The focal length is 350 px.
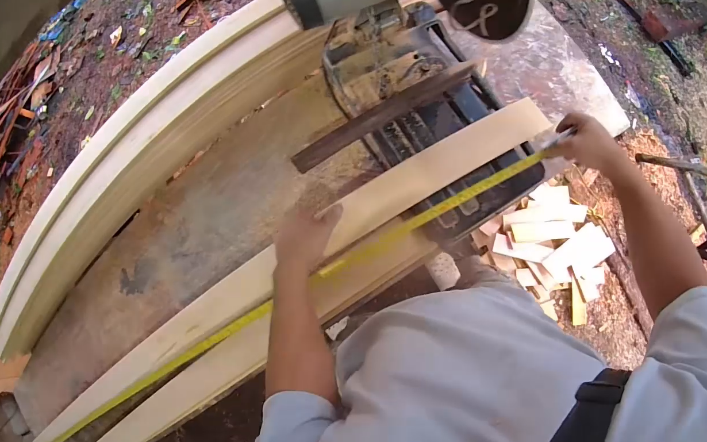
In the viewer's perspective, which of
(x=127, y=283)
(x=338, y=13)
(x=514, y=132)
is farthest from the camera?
(x=127, y=283)

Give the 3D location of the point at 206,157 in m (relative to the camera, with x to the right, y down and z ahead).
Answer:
(-0.338, -0.148, 0.750)

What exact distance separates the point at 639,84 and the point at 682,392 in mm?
2076

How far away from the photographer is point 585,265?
1.207 metres

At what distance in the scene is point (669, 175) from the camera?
4.337 ft

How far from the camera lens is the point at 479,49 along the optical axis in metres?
0.692

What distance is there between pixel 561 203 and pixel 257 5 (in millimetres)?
1242

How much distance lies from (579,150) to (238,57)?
63.5 cm

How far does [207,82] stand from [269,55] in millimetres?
134

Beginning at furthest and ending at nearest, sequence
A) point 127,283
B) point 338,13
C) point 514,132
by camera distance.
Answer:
point 127,283, point 514,132, point 338,13

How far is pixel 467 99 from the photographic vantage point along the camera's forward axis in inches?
24.56

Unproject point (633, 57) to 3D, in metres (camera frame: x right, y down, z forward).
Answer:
(1.553, -1.032, 1.413)

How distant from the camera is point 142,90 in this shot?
0.637 meters

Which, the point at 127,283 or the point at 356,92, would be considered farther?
the point at 127,283

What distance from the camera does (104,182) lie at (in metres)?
0.602

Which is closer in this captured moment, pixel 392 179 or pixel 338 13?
pixel 338 13

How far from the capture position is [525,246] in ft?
4.023

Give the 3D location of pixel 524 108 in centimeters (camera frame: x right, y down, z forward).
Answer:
(31.1, -22.0, 58.6)

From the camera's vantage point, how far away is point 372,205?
602 millimetres

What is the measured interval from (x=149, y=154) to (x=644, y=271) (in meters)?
0.887

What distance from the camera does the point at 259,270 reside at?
600mm

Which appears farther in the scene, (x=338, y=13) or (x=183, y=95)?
(x=183, y=95)

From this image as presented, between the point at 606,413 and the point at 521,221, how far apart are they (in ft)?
3.838
